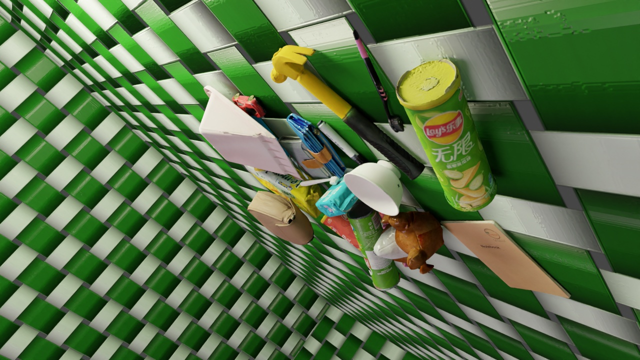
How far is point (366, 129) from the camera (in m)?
0.718
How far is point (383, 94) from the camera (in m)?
0.622
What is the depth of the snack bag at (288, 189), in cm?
124.3
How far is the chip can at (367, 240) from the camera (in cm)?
109.7
